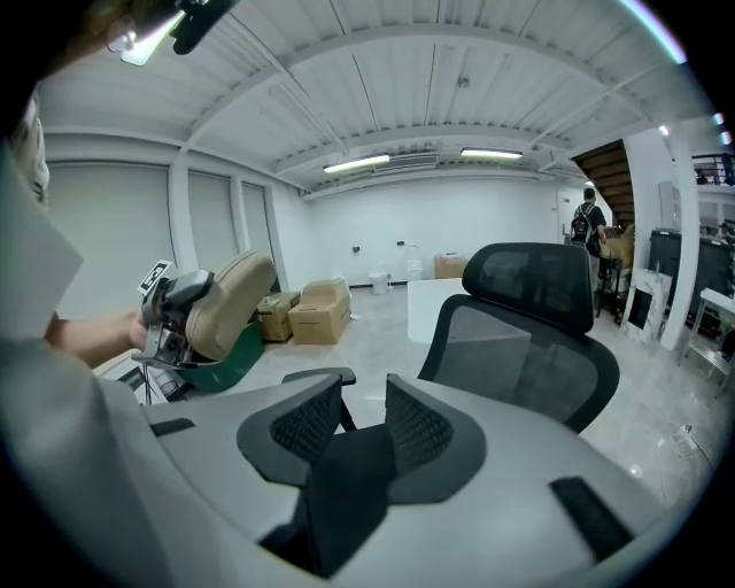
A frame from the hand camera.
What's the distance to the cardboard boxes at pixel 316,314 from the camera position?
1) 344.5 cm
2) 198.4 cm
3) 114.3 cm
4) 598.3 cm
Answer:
2
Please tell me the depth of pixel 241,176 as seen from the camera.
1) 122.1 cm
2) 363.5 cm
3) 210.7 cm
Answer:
3
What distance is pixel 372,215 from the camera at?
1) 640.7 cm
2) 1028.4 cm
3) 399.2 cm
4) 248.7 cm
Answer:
3
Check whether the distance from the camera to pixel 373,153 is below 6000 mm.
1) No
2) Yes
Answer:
2
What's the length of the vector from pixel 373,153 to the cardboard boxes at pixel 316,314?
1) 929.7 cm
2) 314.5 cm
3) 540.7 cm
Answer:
2
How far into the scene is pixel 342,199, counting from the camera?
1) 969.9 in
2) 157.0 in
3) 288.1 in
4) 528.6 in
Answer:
2
